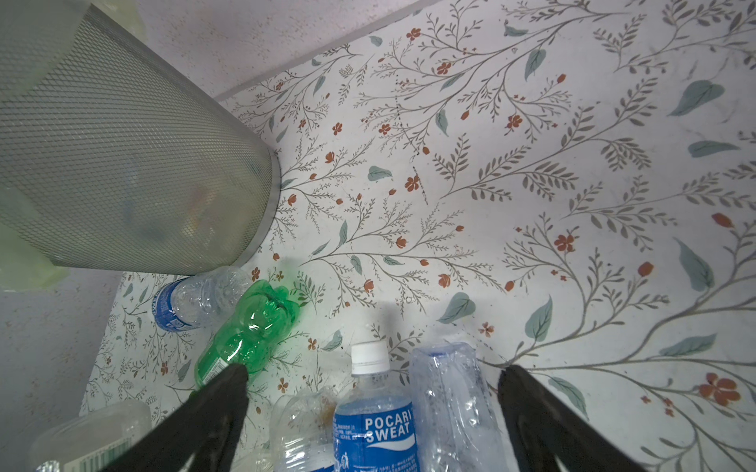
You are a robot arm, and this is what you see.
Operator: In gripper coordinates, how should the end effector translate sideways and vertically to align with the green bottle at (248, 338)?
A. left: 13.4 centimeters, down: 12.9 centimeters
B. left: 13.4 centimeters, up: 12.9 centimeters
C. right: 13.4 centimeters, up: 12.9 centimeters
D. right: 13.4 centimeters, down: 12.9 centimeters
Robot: A
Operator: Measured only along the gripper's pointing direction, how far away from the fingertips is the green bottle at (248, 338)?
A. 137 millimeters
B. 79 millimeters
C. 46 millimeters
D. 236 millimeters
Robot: A
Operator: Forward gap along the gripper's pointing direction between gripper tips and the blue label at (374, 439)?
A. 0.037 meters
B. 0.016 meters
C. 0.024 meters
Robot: A
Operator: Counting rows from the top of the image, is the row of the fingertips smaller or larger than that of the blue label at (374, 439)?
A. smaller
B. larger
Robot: A
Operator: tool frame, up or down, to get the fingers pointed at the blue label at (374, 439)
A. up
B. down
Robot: B
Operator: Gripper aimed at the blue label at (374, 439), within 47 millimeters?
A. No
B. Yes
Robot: A
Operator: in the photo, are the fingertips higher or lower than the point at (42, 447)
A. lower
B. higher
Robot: B
